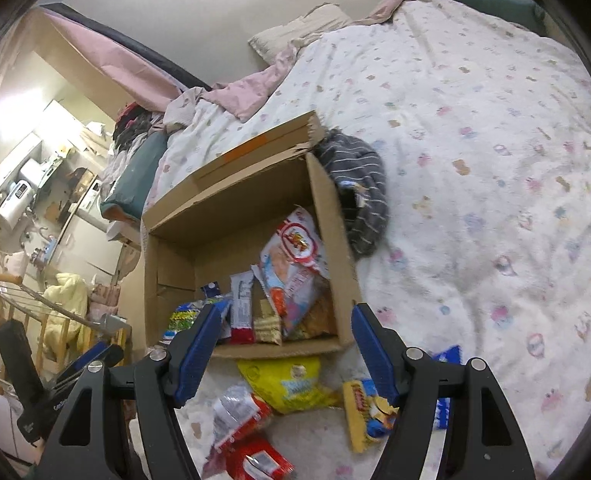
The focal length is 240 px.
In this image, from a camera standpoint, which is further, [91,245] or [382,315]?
[91,245]

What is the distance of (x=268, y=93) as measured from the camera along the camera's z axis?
0.697 metres

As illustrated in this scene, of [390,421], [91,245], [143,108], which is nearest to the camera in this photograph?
[390,421]

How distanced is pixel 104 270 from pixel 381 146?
2.767 meters

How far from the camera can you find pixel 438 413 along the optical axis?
0.413ft

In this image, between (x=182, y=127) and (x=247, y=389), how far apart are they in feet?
2.811

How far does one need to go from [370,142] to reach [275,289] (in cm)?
27.8

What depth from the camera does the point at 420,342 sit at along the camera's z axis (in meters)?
0.193

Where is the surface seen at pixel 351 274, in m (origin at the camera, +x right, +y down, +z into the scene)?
(0.058, 0.035, 0.237)

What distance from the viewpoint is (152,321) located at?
286 mm

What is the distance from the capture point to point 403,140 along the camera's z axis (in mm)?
318

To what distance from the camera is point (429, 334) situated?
0.632ft

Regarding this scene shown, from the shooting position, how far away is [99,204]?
2.044 m

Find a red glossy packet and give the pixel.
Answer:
[257,465]

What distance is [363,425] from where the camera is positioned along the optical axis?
15.7 cm

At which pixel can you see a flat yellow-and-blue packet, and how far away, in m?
(366, 413), 0.161 m

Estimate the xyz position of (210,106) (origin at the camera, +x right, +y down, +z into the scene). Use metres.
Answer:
(-0.325, -0.522, 0.769)

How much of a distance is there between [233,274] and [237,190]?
142 mm

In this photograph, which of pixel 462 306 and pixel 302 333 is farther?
pixel 302 333

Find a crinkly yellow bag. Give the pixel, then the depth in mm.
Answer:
[291,382], 180 mm
